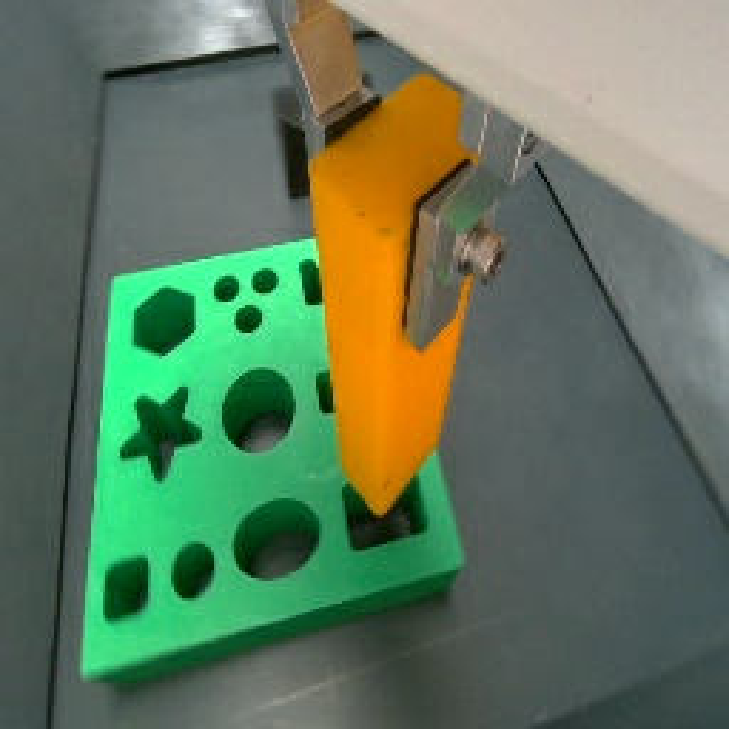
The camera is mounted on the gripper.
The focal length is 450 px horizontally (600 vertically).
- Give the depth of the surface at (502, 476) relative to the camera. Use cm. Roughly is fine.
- about 36cm
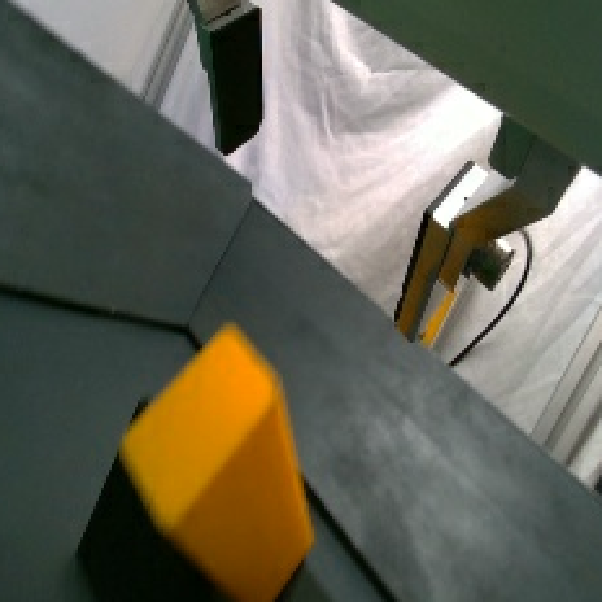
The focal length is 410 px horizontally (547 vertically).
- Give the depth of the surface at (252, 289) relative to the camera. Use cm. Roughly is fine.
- about 54cm
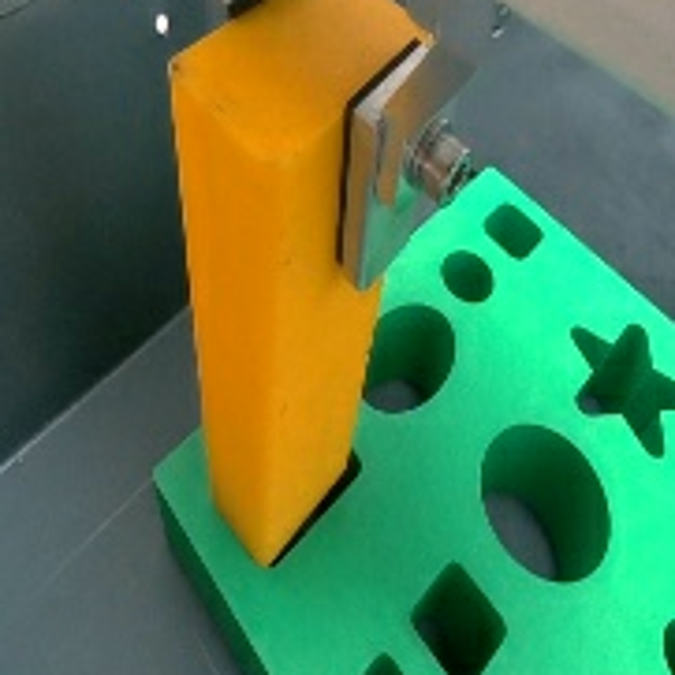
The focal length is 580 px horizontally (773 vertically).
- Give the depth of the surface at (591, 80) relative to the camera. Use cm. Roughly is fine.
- about 37cm
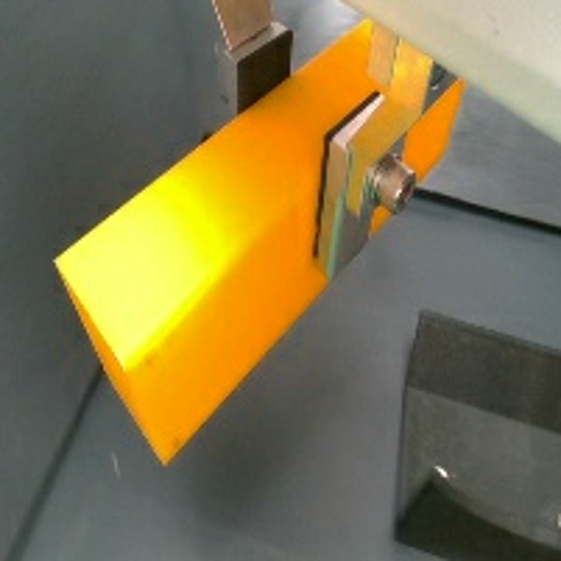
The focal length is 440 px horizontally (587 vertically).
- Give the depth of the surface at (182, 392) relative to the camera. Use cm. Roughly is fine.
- about 12cm
